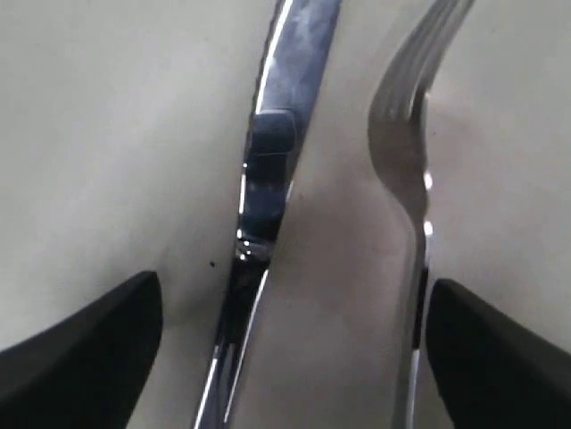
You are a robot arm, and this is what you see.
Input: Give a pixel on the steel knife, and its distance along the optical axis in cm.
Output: [268, 179], 12.8cm
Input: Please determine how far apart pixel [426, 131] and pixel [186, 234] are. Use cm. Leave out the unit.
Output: 7.7
